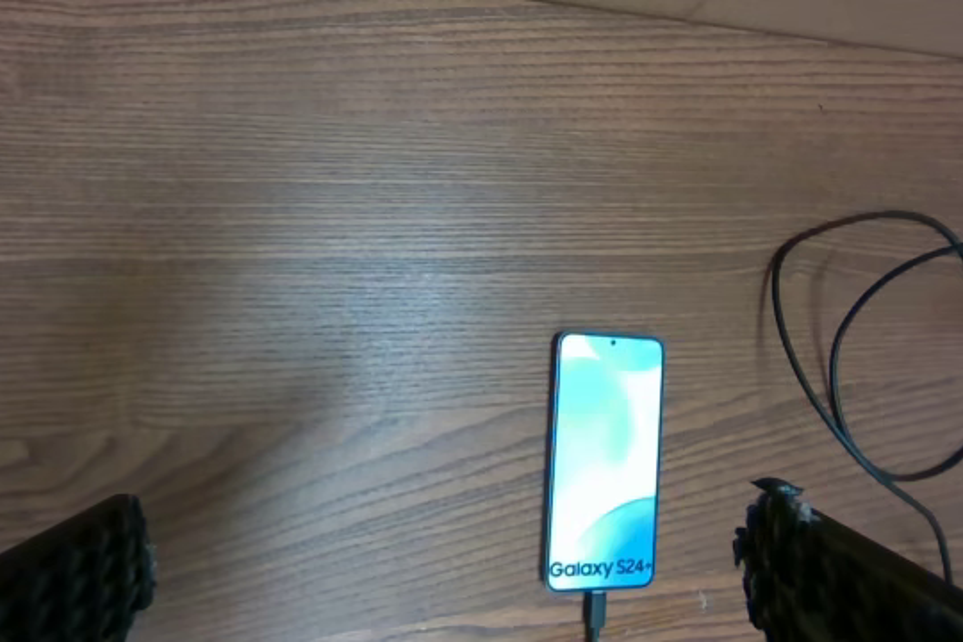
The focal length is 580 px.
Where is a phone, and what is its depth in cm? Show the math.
Position in the image: (609, 380)
Edge pixels: (598, 589), (609, 334)
Span in the image = sqrt((609 - 598)^2 + (589 - 334)^2) = 255 px
Real span ≈ 15.7 cm
Depth = focal length * real span / span in the image = 580 * 15.7 / 255 = 35.7 cm
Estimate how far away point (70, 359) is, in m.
0.29
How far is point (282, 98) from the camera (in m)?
0.32
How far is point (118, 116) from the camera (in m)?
0.30
